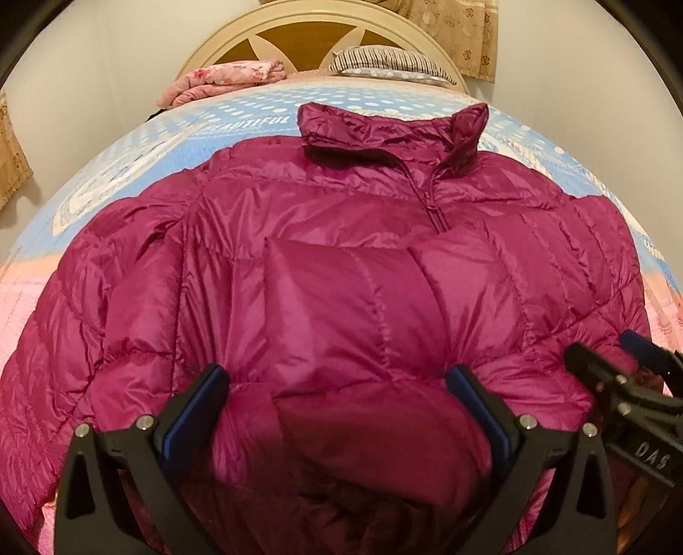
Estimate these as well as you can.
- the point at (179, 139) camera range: 36 cm
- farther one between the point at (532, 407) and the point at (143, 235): the point at (143, 235)
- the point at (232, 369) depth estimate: 10 cm
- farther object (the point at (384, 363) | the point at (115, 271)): the point at (115, 271)
